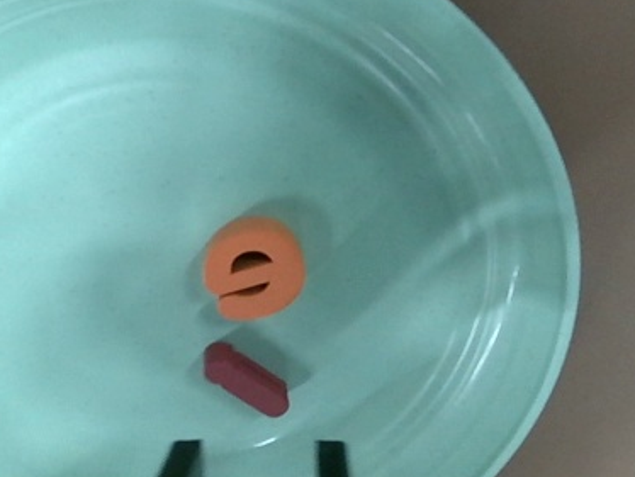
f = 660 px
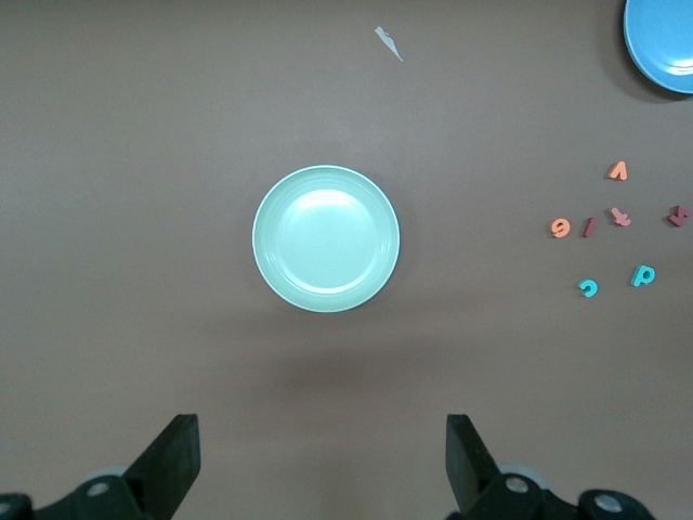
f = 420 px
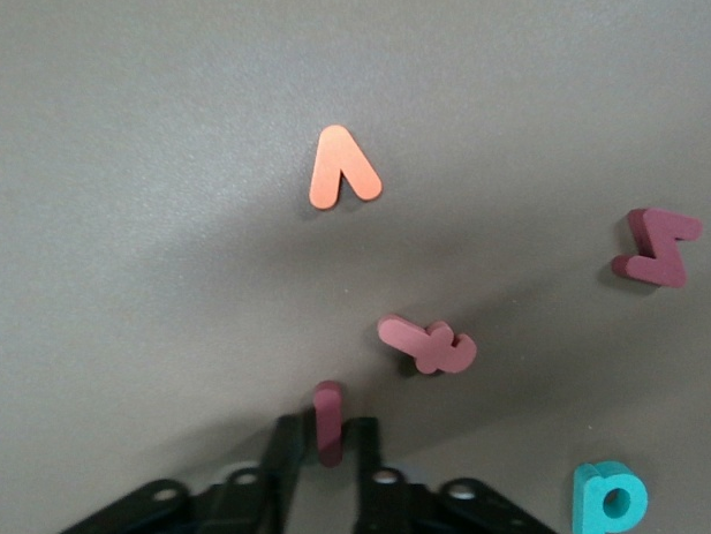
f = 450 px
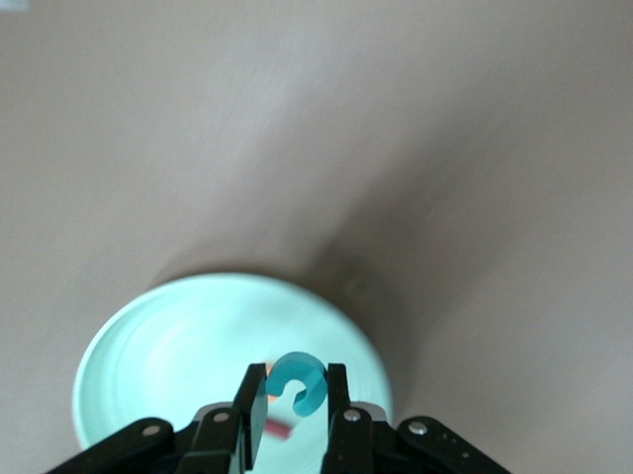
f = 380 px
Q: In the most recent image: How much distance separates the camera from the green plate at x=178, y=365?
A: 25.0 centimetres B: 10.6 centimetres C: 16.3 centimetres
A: A: 25.0 centimetres
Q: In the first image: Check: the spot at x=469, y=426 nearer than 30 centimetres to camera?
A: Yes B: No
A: A: Yes
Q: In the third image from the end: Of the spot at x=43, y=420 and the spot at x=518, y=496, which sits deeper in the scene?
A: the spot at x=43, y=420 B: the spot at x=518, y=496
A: A: the spot at x=43, y=420
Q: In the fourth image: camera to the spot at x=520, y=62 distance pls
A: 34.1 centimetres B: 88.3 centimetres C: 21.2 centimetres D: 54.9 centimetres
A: C: 21.2 centimetres
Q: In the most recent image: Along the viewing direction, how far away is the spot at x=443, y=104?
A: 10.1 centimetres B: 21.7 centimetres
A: B: 21.7 centimetres
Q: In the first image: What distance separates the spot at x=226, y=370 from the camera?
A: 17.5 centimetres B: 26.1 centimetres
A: A: 17.5 centimetres
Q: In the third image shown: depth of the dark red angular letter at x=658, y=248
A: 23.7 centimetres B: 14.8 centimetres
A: B: 14.8 centimetres
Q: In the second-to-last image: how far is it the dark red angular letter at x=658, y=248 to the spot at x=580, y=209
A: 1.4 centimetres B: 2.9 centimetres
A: B: 2.9 centimetres
